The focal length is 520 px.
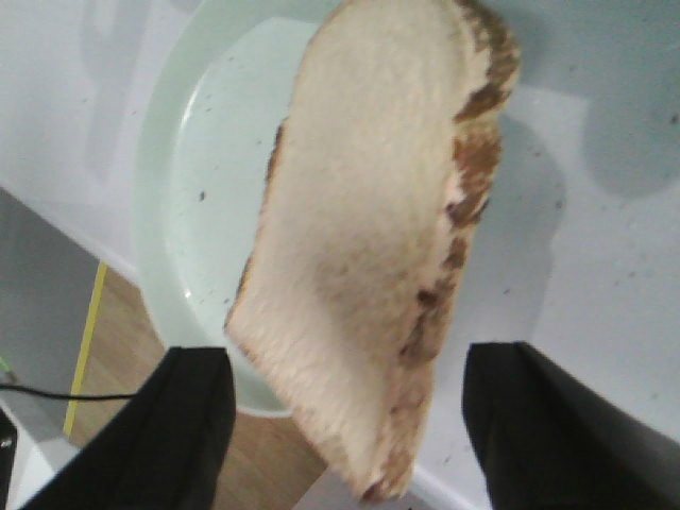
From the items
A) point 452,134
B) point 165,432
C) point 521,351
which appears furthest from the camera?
point 452,134

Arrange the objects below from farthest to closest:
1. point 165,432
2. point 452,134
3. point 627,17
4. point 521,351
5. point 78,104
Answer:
point 78,104 → point 627,17 → point 452,134 → point 521,351 → point 165,432

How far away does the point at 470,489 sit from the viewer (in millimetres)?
170

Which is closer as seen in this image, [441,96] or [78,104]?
[441,96]

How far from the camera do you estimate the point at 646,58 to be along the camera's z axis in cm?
14.4

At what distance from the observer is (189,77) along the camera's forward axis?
258 millimetres

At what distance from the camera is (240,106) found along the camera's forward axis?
9.25 inches

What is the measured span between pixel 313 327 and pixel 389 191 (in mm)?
50

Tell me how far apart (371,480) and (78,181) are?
284mm

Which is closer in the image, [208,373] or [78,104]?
[208,373]

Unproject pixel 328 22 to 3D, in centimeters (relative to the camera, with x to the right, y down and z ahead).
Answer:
(-0.5, -7.2, 17.0)

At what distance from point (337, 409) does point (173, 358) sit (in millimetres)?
61

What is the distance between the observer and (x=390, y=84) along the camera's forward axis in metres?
0.14

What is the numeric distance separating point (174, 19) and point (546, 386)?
0.26 m

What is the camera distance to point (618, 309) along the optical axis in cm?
14.6

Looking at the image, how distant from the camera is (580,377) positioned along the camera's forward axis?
5.95 inches

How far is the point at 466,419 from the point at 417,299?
0.03 m

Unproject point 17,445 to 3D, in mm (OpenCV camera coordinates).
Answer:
(-265, 164, 424)

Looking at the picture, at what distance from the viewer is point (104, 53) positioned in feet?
1.04

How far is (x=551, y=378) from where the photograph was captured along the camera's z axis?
0.296 feet

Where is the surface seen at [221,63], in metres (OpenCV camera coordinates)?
(-0.057, -0.084, 0.244)

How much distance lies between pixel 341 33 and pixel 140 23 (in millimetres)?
183

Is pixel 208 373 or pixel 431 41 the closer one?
pixel 208 373
